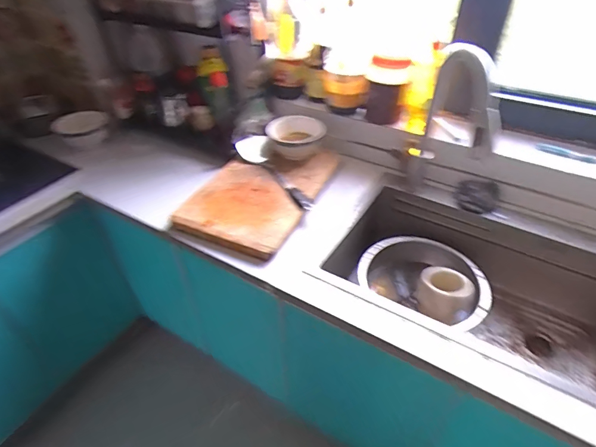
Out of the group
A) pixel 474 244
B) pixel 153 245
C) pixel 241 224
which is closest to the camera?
pixel 241 224

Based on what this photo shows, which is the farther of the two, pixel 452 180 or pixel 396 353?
pixel 452 180

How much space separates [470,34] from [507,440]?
1032 millimetres

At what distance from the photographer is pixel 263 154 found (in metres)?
1.080

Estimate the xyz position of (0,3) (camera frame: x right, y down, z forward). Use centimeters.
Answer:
(-87.4, -64.6, 111.4)

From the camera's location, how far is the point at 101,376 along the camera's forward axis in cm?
138.0

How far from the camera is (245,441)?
1365mm

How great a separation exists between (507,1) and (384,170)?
1.702 feet

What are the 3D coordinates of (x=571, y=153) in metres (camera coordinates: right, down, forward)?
(0.656, -0.168, 0.907)

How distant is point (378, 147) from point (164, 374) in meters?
1.129

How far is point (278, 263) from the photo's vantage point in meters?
0.828

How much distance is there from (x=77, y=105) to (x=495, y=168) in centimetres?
132.2

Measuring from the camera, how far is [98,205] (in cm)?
102.2

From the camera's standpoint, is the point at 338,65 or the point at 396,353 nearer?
the point at 396,353

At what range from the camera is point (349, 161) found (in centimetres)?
110.0

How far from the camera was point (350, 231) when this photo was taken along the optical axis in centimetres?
89.6

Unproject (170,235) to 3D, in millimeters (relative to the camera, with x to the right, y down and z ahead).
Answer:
(-307, 30, 914)

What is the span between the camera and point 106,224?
104.8 centimetres

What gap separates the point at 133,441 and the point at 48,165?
3.182 ft

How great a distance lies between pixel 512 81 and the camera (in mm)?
1114

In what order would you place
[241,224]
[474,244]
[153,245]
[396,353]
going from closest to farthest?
[396,353]
[241,224]
[474,244]
[153,245]

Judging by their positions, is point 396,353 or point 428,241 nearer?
point 396,353

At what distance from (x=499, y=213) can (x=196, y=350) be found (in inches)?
45.35
